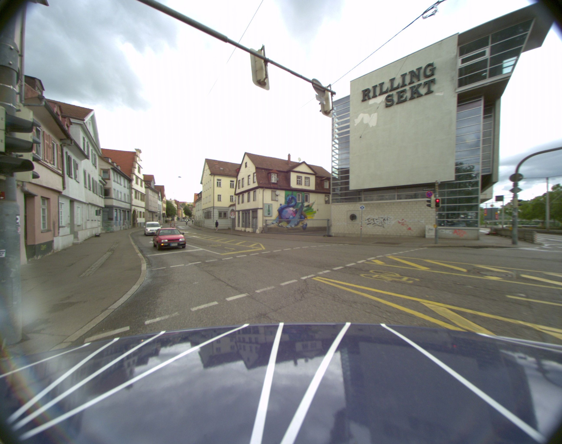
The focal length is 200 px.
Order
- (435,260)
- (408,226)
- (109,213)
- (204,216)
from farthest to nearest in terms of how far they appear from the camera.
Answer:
(204,216) > (109,213) > (408,226) > (435,260)

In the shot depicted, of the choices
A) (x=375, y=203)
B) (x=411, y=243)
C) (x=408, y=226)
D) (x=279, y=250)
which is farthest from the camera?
(x=375, y=203)

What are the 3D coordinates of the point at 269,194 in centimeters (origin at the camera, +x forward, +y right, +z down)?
(2906, -188, -436)

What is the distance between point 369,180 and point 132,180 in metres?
41.5

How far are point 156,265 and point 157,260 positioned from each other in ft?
5.73

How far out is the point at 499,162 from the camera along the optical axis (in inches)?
599

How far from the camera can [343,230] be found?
21.5 metres

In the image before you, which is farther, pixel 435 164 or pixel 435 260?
pixel 435 164

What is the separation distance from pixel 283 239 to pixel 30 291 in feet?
56.4

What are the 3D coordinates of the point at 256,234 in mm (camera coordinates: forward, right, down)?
(27784, -3637, 1394)

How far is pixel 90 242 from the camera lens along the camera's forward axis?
17.5 meters

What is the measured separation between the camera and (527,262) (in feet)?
25.0

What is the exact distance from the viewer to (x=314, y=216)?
33.0 metres

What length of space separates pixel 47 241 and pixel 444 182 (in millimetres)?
25886

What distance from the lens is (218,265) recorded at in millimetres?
8145

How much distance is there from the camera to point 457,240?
612 inches

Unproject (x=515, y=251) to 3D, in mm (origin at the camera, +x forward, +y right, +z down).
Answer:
(11081, 13094, 1508)

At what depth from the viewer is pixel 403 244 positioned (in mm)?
13894

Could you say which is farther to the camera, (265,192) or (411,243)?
(265,192)

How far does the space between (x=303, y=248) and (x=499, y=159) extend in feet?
55.5

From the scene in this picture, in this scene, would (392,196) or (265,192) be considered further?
(265,192)

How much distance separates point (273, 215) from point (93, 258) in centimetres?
2110

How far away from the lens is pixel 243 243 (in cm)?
1657
